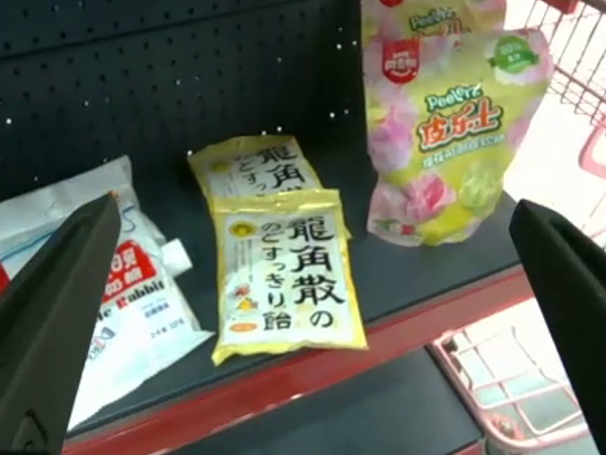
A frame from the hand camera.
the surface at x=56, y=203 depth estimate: 472 millimetres.
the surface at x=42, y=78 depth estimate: 475 millimetres.
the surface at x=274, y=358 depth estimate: 428 millimetres.
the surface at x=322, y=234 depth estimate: 506 millimetres.
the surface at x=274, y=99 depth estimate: 608 millimetres.
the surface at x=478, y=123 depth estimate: 468 millimetres.
